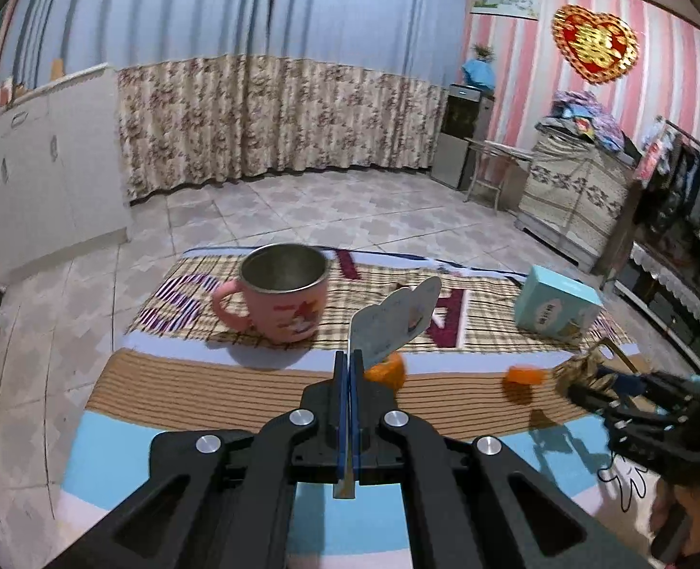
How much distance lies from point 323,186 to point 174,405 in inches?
81.79

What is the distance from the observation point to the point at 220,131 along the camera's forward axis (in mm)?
1697

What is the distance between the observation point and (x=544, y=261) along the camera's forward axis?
1.642m

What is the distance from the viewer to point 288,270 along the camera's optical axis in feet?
0.896

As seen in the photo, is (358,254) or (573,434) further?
(358,254)

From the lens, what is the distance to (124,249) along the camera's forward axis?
1158 mm

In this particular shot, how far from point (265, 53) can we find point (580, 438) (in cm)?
231.0

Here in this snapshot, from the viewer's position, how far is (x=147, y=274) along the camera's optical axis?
1038 mm

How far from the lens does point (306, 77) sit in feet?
5.897

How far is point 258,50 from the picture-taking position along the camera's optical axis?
57.23 inches

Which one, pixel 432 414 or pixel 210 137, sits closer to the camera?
pixel 432 414

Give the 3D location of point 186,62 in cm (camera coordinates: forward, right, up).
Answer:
(127.2, -103.3, 141.3)

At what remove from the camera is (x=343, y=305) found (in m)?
0.317

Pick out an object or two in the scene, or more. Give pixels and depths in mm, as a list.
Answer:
- pale blue cloud-shaped card (396, 323): 155 mm
- ball (576, 371): 177 mm
- pink mug (283, 294): 216 mm

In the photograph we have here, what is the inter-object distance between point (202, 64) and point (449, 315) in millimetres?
2049

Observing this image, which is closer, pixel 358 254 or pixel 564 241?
pixel 358 254

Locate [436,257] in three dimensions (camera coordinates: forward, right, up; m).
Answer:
(1.456, 0.437, 0.138)

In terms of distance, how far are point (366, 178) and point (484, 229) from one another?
1078 millimetres
